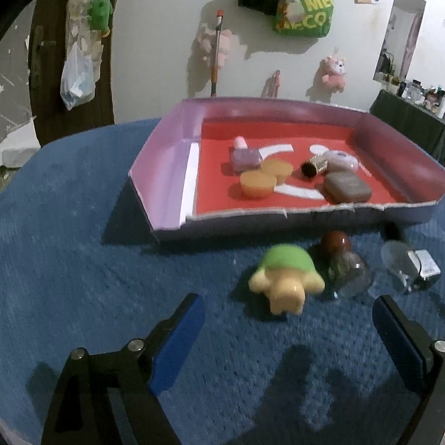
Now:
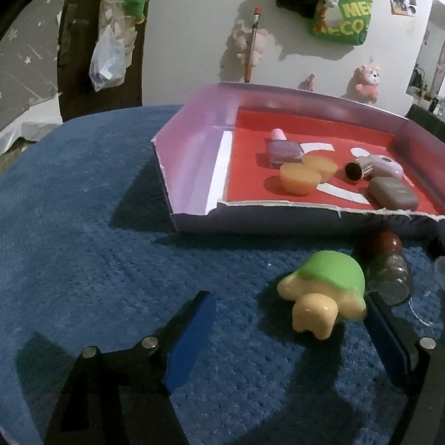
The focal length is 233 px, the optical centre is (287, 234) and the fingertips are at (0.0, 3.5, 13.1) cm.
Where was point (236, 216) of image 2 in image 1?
[202, 226]
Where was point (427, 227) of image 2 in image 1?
[376, 216]
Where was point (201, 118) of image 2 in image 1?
[170, 134]
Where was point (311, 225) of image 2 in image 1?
[265, 226]
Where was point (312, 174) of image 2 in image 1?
[268, 179]
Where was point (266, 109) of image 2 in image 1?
[229, 118]
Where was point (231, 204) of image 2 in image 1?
[197, 218]
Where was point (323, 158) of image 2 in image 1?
[280, 161]
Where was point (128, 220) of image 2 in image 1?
[117, 236]
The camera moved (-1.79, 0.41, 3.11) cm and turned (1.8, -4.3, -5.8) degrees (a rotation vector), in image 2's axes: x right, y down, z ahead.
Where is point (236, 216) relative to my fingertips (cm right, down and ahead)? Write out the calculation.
Same point in image 1: (202, 226)
Lens distortion: too large to triangulate
Estimated depth ≈ 13.2 cm
Right of the camera = (x − centre x) × depth / focal length = (236 − 287) × 13.2 / 233 = -2.9 cm
Down from the camera = (y − centre y) × depth / focal length = (216 − 234) × 13.2 / 233 = -1.0 cm
From the fingertips = (right, down, depth) − fingertips = (-2.9, -1.0, 13.2) − (0.0, 3.5, 13.1) = (-2.9, -4.5, 0.1) cm
Would closing now pinch that exact spot? no
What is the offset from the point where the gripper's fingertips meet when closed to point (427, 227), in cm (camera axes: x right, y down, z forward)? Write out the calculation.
Same point in image 1: (376, 216)
Lens distortion: too large to triangulate
Estimated depth ≈ 17.0 cm
Right of the camera ≈ 11.7 cm
Down from the camera ≈ -0.5 cm
From the fingertips = (right, down, depth) − fingertips = (11.7, -0.5, 17.0) − (0.0, 3.5, 13.1) = (11.7, -4.0, 3.9) cm
Would closing now pinch that exact spot? no
